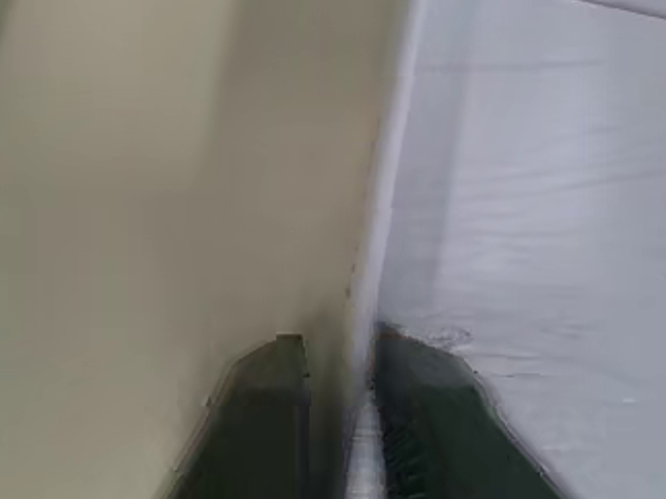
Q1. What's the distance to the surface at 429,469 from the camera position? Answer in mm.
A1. 72

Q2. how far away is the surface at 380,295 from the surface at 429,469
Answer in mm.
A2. 34

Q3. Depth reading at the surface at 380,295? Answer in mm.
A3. 103

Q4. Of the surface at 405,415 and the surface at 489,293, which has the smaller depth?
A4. surface at 405,415

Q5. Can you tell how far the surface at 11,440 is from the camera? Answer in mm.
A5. 103

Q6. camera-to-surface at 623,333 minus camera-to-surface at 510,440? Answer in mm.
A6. 34

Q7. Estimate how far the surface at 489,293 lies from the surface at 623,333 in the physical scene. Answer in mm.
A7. 19

